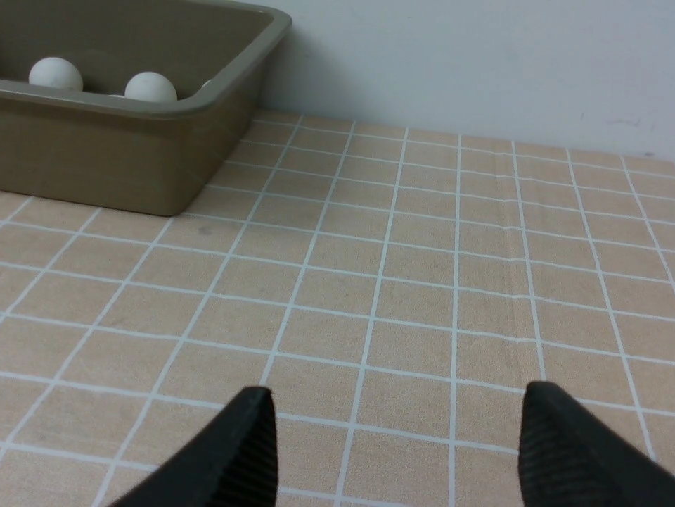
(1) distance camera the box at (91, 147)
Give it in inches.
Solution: That's 15.9 inches.
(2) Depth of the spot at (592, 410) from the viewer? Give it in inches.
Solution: About 12.6 inches.
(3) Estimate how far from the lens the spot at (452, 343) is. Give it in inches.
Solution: 14.0 inches or so.
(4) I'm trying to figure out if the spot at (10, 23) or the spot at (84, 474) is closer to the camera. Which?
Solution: It's the spot at (84, 474).
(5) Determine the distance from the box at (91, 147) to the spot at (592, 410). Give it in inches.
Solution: I get 12.9 inches.
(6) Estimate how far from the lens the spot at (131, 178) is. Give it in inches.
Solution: Somewhere near 16.5 inches.
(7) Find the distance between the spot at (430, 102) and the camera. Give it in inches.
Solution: Close to 22.8 inches.
